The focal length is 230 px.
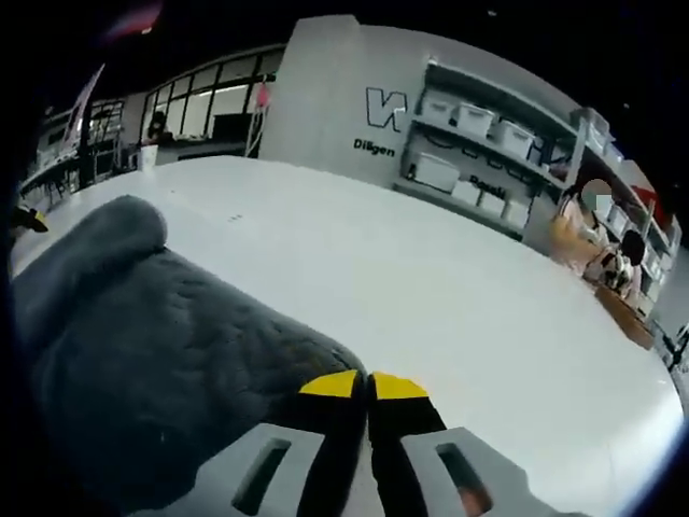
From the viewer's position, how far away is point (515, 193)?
1.928 meters

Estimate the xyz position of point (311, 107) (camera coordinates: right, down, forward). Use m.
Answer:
(-0.510, -1.833, 2.081)

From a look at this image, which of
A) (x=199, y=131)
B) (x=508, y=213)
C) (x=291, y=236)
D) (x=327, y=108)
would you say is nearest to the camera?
(x=291, y=236)

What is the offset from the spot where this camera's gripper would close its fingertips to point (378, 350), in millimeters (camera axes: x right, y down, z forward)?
(3, -2, 15)

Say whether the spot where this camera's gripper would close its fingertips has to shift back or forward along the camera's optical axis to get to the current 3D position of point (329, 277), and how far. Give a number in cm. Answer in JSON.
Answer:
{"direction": "forward", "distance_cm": 7.5}

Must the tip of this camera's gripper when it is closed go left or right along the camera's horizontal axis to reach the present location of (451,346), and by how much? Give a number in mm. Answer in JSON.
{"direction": "right", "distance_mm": 63}

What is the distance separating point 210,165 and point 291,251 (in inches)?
25.57

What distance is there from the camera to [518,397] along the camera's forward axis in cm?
11.9

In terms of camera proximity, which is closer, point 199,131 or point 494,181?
point 494,181

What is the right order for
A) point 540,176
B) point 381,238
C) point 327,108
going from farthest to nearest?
point 327,108, point 540,176, point 381,238

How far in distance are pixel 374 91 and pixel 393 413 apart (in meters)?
2.716

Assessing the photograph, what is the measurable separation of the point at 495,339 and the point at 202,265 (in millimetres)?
273

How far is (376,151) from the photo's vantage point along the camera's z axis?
7.302 ft

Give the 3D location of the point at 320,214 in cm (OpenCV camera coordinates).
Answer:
(-5.6, -8.4, 34.5)

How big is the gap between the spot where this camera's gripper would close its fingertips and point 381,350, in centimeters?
1.7

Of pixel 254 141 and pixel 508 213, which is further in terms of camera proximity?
pixel 254 141

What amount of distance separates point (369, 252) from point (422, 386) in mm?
174

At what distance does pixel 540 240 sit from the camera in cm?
94.4

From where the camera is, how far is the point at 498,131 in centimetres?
134.9

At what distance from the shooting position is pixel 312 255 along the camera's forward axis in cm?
23.0

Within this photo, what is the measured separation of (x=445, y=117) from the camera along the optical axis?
60.02 inches

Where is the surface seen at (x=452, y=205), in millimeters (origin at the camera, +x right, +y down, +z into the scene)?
(957, -632, 2072)

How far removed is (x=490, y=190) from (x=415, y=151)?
911mm

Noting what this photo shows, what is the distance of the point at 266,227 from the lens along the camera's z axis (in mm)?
261

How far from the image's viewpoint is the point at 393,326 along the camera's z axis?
0.167m

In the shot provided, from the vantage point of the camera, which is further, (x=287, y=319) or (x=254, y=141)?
(x=254, y=141)

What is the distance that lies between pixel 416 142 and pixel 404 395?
247.6 centimetres
